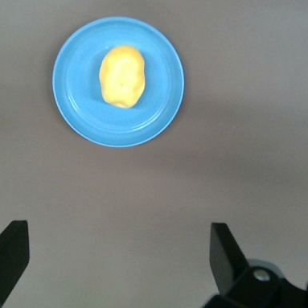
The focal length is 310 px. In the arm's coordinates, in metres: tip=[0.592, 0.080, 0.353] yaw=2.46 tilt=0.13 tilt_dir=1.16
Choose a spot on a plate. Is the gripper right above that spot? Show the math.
Plate: pixel (76, 97)
Going straight down, the gripper lands at: (126, 107)
Offset right in the image: about -0.078 m
Offset up in the image: about 0.012 m
Image right, in the arm's axes = (cos(yaw), sin(yaw)) = (cos(2.46), sin(2.46)) = (-0.777, 0.630)
Image up, in the arm's axes = (-sin(yaw), cos(yaw)) = (-0.630, -0.777)
Move = offset right * image right + offset up * image up = -0.078 * (-0.777, 0.630) + 0.012 * (-0.630, -0.777) = (0.053, -0.058) m
Target = tip + move = (0.592, 0.080) + (0.053, -0.058) = (0.645, 0.022) m
Distance to move = sqrt(0.053^2 + (-0.058)^2) = 0.079 m
Lined up (within 0.02 m)? 0.079 >= 0.02, so no
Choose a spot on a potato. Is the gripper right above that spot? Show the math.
Potato: pixel (122, 76)
Going straight down, the gripper lands at: (126, 107)
Offset right in the image: about -0.004 m
Offset up in the image: about 0.048 m
Image right, in the arm's axes = (cos(yaw), sin(yaw)) = (cos(2.46), sin(2.46)) = (-0.777, 0.630)
Image up, in the arm's axes = (-sin(yaw), cos(yaw)) = (-0.630, -0.777)
Move = offset right * image right + offset up * image up = -0.004 * (-0.777, 0.630) + 0.048 * (-0.630, -0.777) = (-0.027, -0.040) m
Target = tip + move = (0.592, 0.080) + (-0.027, -0.040) = (0.565, 0.040) m
Distance to move = sqrt((-0.027)^2 + (-0.040)^2) = 0.048 m
Lined up (within 0.02 m)? 0.048 >= 0.02, so no
